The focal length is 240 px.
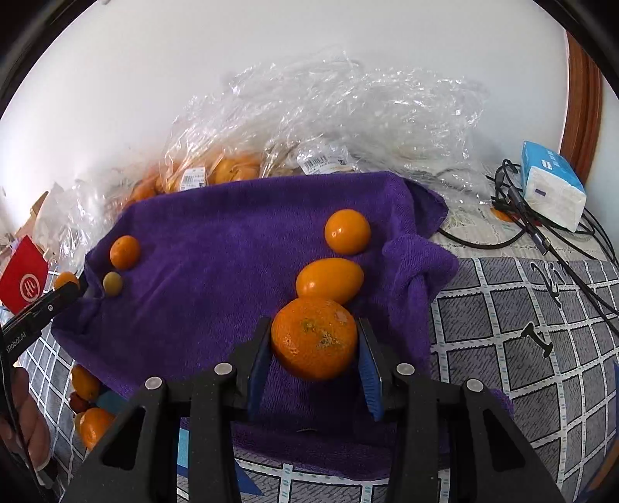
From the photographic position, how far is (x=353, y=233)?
16.2 cm

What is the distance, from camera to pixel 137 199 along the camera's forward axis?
0.290 m

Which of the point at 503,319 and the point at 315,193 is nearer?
the point at 503,319

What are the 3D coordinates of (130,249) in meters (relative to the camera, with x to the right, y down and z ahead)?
(-0.199, -0.015, 0.202)

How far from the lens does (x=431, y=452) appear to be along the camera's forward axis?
4.0 centimetres

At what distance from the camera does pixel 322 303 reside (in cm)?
10.8

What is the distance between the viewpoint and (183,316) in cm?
16.0

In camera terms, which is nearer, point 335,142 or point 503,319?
point 503,319

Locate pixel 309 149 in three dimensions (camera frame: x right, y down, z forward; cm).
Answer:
(-0.5, -11.9, 23.1)

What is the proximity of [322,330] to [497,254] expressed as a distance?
16.6cm

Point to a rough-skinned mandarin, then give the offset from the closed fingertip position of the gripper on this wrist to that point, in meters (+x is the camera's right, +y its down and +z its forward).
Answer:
[314, 339], offset (-0.001, -0.006, -0.035)

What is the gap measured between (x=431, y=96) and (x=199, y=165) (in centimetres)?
30.0

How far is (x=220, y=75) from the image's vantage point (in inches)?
10.12

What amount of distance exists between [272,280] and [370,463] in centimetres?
13.4

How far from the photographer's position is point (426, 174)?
0.233 m

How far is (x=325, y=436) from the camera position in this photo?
9.8 centimetres

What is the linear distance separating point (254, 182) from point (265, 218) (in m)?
0.038

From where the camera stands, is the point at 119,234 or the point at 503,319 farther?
the point at 119,234
